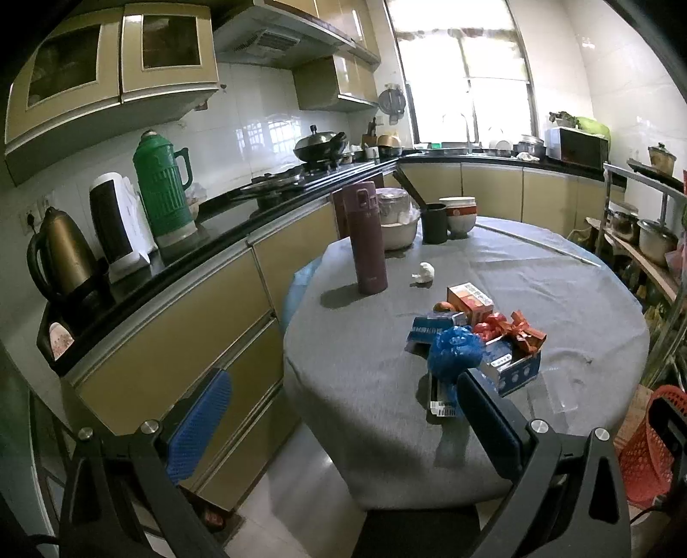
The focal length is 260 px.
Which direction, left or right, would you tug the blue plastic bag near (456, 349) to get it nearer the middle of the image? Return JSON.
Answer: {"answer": "left"}
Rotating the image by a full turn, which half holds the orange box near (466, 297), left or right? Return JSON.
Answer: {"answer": "right"}
